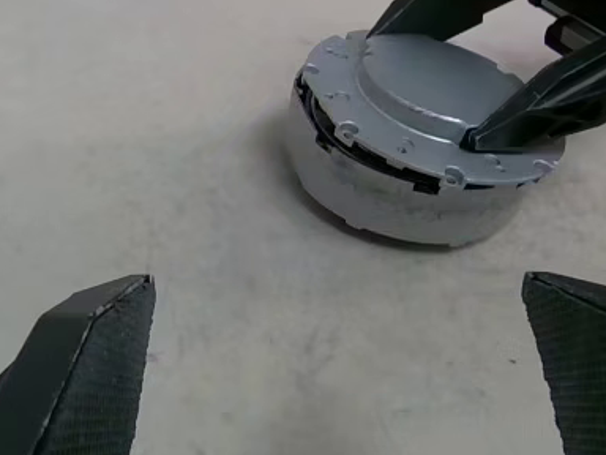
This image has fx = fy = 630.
Query: 30 cm: is pixel (436, 375) farther than that from the camera?
Result: no
Query: 10 cm: is the motor housing at (404, 180) farther than that from the camera?
Result: yes
Query: 20 cm: is pixel (549, 305) farther than that from the camera?
Result: no
Query: 50 cm: is pixel (93, 67) farther than that from the camera?
Result: no
Query: 10 cm: is pixel (299, 323) farther than that from the camera?
Result: yes
